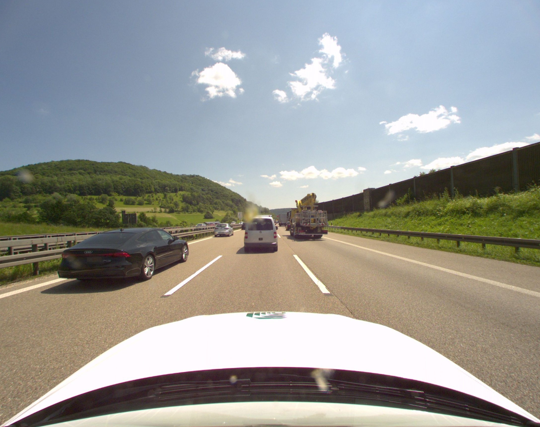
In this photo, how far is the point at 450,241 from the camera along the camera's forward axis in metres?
12.3

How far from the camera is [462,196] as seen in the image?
19.2 metres

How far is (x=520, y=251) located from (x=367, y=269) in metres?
6.04

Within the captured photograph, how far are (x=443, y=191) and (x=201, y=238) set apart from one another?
2238 cm

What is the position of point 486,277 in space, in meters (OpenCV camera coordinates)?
(5.39, 1.59, 6.16)

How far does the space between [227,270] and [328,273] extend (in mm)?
3101

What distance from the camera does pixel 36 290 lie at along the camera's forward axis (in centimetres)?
549

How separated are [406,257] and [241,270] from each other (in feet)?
21.6

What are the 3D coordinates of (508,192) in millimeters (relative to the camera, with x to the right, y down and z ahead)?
(13681, -1192, 14350)

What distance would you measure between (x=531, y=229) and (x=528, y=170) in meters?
6.06

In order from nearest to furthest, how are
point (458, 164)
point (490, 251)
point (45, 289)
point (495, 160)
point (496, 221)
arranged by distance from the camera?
point (45, 289) → point (490, 251) → point (496, 221) → point (495, 160) → point (458, 164)

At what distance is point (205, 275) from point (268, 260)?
301 cm

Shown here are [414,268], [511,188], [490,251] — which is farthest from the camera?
[511,188]

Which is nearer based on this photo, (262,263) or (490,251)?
(262,263)

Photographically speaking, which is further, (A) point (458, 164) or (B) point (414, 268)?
(A) point (458, 164)

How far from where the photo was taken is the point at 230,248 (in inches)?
553

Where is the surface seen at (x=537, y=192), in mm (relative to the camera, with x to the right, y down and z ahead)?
(13695, -1059, 12898)

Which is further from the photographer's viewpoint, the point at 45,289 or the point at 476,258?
the point at 476,258

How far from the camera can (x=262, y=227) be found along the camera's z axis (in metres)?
11.8

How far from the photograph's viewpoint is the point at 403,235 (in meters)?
16.4

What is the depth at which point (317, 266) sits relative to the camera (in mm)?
8005

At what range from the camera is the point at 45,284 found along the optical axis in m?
5.96

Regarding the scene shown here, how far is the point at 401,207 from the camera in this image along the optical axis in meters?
25.3
